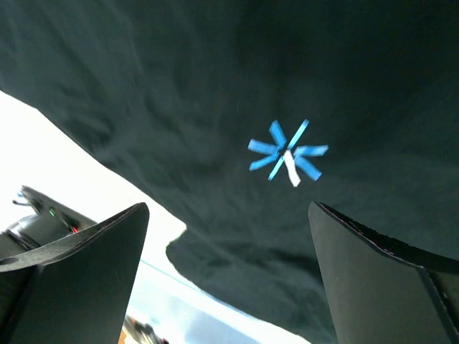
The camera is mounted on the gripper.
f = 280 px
The photo places the black cloth at 165,87 at a depth of 0.193 m.
With respect to the gripper tips, the lateral displacement of the black cloth at 165,87 is 0.044 m to the left.
